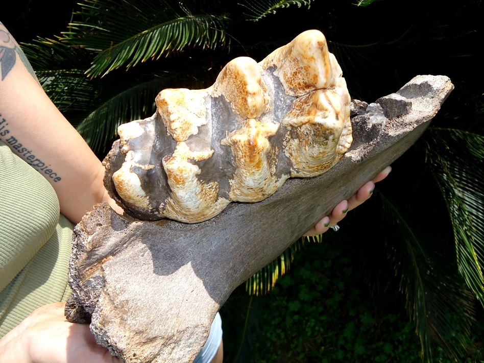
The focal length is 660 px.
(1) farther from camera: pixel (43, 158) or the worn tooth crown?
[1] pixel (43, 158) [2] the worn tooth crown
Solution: [1]
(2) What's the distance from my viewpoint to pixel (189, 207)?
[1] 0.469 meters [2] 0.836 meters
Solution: [1]
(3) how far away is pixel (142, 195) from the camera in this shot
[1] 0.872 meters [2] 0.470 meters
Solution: [2]
